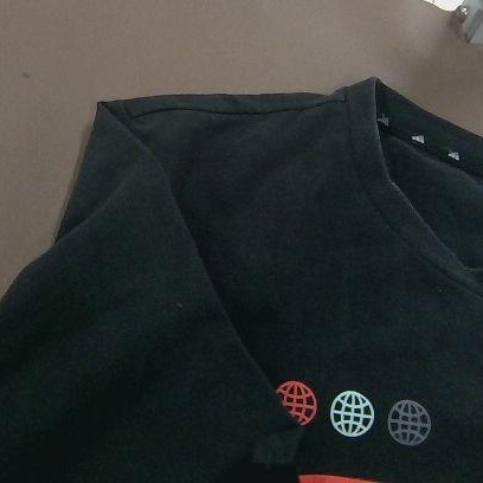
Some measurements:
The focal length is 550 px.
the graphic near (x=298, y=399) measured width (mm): 12
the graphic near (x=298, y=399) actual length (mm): 18
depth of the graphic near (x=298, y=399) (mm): 225
